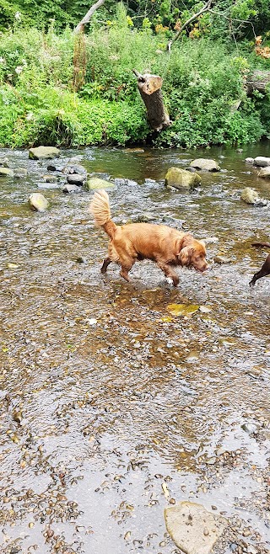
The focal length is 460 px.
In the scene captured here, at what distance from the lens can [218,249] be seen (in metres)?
7.13

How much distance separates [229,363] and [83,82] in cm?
1568

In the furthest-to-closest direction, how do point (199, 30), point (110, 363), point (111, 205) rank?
1. point (199, 30)
2. point (111, 205)
3. point (110, 363)

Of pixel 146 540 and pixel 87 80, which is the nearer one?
pixel 146 540

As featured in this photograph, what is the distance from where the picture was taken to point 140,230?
589 cm

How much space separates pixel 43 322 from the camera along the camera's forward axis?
4.93 m

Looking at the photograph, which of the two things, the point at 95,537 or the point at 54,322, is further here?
the point at 54,322

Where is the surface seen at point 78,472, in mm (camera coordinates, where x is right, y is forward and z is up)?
(-375, 3062, -1293)

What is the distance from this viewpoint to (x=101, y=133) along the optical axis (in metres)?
15.8

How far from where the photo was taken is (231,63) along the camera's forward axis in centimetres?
1892

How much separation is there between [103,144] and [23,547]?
14.7 metres

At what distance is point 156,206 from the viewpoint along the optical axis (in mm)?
9414

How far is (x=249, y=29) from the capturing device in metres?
25.5

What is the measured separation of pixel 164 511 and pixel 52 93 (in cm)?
1503

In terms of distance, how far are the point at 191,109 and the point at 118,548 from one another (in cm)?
1697

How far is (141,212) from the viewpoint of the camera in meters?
8.92

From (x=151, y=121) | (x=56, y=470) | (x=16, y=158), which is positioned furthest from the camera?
(x=151, y=121)

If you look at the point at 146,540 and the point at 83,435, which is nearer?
the point at 146,540

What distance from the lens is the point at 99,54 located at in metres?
17.9

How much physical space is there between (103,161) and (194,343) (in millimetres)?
9975

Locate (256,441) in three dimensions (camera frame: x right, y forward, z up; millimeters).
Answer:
(870, 3338, -1185)

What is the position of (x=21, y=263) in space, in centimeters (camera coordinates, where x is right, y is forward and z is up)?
(-157, 645, 18)

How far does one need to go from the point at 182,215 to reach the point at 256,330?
172 inches
